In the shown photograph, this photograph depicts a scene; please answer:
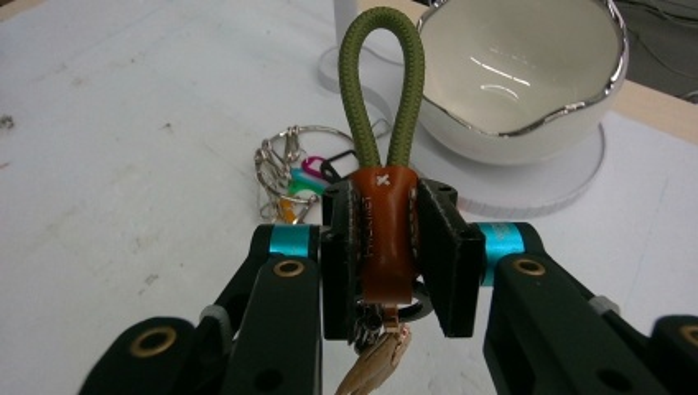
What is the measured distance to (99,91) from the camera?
13.71 inches

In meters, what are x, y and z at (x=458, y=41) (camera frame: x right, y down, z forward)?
(0.083, -0.117, 0.268)

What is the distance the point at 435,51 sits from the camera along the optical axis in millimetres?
261

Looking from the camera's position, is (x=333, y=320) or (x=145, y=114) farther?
(x=145, y=114)

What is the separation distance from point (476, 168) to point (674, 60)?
158.9 centimetres

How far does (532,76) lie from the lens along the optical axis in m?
0.267

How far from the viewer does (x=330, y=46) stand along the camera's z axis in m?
0.374

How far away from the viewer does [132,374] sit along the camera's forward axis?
0.161 ft

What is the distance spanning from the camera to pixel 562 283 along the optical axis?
0.064 metres

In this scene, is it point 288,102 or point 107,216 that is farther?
point 288,102

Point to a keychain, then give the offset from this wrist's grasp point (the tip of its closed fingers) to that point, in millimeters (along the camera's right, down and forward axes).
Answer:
[381, 229], offset (0, 2, -14)

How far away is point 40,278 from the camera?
0.245 metres

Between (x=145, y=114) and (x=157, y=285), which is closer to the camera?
(x=157, y=285)

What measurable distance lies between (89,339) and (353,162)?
0.704 feet

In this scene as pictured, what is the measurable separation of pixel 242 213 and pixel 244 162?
4.9cm

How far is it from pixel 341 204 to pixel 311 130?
0.229 m

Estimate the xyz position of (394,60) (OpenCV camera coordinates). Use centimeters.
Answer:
(4.3, -13.0, 34.0)

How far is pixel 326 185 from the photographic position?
267 millimetres
